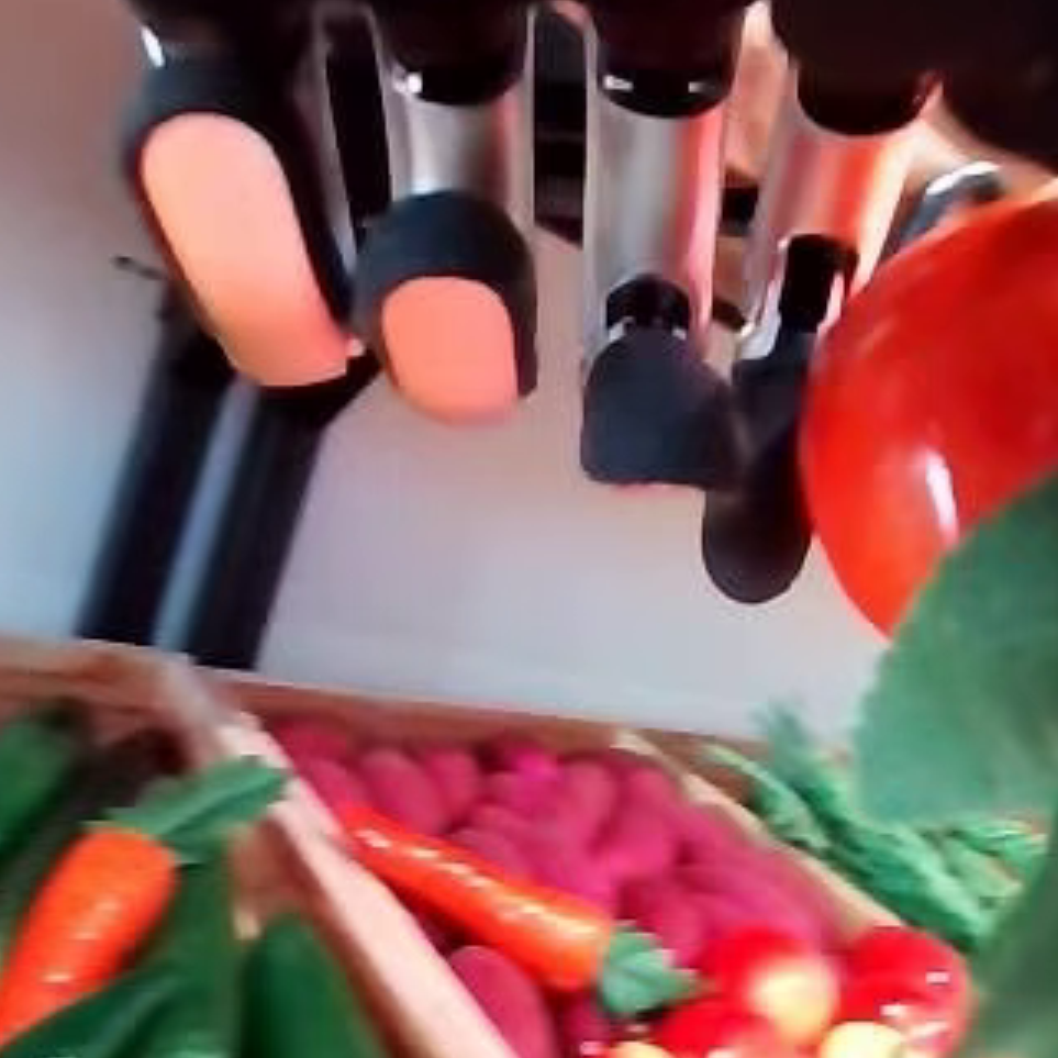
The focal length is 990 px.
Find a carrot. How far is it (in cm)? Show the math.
Pixel: (561, 937)
Edges: (340, 813), (668, 1003)
Size in pixels = √((668 - 340)² + (1003 - 813)²) = 379 px
Real size ≈ 18.3 cm
Depth = focal length × real size / size in pixels = 990 × 18.3 / 379 = 47.8 cm
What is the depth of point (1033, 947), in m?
0.07
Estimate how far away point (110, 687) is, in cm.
57.5
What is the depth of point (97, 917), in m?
0.36
